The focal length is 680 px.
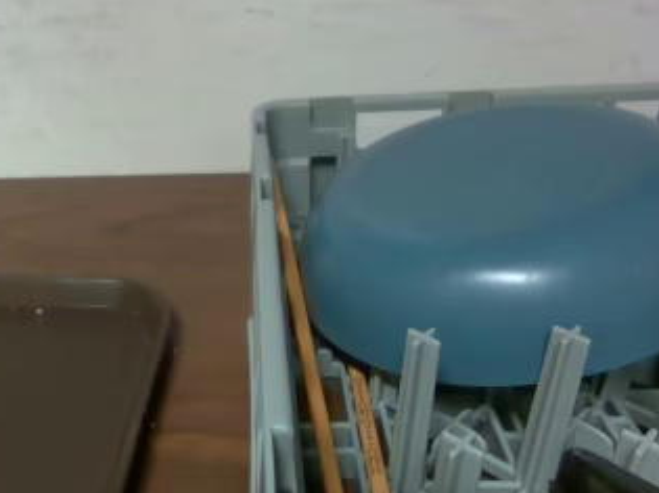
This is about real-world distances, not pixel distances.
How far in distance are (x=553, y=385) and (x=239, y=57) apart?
394 millimetres

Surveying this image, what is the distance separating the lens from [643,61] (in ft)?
1.967

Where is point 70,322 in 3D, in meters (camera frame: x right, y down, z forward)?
(-0.161, 0.047, 0.401)

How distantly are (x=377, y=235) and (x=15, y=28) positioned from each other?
15.79 inches

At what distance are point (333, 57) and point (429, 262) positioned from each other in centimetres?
32.8

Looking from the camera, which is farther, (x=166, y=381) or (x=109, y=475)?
(x=166, y=381)

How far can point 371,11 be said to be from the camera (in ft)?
1.838

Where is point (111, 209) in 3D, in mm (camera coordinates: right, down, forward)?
(-180, -31, 543)

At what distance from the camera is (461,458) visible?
8.29 inches

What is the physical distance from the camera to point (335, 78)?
0.583 meters

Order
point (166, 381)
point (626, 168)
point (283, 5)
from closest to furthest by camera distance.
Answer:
point (626, 168), point (166, 381), point (283, 5)

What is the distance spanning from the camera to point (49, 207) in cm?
54.5

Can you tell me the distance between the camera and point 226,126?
1.946 ft

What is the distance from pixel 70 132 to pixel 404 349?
1.421ft

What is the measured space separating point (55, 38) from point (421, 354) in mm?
442

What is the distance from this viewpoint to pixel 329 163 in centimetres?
50.3

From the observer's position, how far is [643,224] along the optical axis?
291 millimetres

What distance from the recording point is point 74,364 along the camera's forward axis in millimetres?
366

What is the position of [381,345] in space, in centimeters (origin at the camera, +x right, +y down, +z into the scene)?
(2.1, 4.3, 30.3)

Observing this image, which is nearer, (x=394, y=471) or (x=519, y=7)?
(x=394, y=471)

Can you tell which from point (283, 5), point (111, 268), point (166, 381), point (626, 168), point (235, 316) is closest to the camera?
point (626, 168)

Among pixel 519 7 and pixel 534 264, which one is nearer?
pixel 534 264

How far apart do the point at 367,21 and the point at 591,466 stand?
51.7 centimetres
